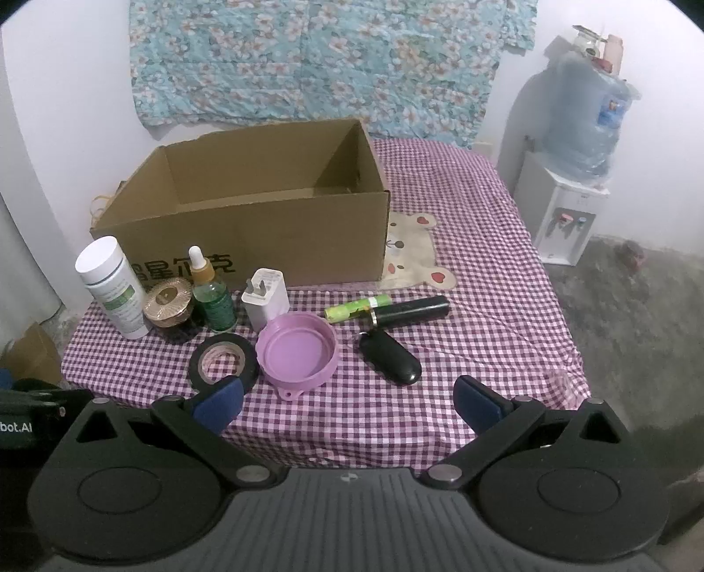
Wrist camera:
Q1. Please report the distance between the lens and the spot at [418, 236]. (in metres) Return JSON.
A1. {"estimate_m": 0.398}

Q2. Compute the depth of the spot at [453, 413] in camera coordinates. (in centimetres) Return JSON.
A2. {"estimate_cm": 25.1}

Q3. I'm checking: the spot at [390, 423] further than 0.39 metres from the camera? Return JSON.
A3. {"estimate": false}

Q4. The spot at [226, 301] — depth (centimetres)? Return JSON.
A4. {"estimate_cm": 28.4}

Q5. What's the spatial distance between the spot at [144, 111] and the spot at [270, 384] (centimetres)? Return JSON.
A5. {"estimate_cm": 115.9}

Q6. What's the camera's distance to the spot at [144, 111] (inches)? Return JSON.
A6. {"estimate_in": 33.8}

